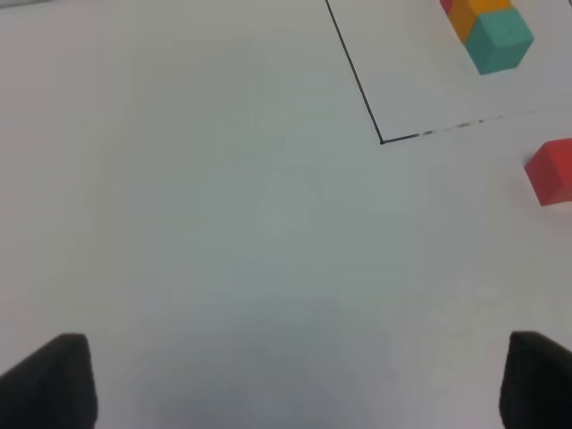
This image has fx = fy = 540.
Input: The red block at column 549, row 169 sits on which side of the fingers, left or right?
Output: right
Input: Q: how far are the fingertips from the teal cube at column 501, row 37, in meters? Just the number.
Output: 0.441
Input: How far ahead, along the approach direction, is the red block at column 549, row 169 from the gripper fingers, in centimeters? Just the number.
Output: 30.9
